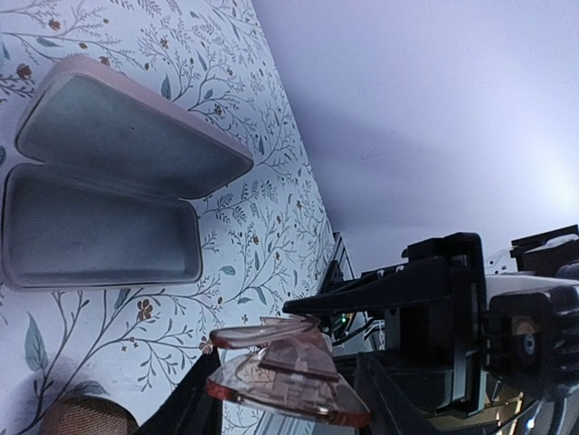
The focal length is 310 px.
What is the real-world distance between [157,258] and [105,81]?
14.4cm

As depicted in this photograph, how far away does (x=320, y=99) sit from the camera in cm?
63.7

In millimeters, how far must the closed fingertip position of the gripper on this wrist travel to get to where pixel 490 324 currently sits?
82

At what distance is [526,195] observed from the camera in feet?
1.87

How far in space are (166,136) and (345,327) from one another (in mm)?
534

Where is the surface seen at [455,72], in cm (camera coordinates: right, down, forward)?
(35.3, -29.3, 53.5)

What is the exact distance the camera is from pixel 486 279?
14.3cm

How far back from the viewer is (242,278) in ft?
1.07

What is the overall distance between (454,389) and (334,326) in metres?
0.46

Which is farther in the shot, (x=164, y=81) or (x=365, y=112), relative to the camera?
(x=365, y=112)

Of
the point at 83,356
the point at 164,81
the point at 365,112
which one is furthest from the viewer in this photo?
the point at 365,112

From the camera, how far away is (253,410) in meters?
0.28

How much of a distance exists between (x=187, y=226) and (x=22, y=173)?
0.472 ft

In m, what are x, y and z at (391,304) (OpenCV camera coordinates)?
(0.048, 0.042, 0.133)

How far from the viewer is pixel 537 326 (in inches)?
2.71

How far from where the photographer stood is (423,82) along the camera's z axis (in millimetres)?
564

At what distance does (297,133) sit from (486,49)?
1.495ft

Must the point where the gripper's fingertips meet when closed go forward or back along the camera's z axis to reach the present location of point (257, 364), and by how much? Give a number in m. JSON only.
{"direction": "back", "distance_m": 0.017}

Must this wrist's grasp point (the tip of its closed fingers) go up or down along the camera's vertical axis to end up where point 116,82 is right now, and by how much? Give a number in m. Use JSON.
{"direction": "up", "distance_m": 0.111}

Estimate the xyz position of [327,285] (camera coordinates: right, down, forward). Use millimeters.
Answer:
(75, 133, 552)

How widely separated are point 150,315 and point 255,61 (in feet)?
1.50

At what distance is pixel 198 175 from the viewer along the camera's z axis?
223 millimetres

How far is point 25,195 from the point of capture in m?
0.13

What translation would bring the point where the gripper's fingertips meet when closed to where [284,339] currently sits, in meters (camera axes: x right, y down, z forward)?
(-0.001, -0.009, 0.004)

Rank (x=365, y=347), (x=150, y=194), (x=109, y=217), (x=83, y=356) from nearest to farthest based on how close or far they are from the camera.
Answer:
1. (x=83, y=356)
2. (x=109, y=217)
3. (x=150, y=194)
4. (x=365, y=347)

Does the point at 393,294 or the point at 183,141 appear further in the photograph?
the point at 183,141

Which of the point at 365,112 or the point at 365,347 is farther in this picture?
the point at 365,347
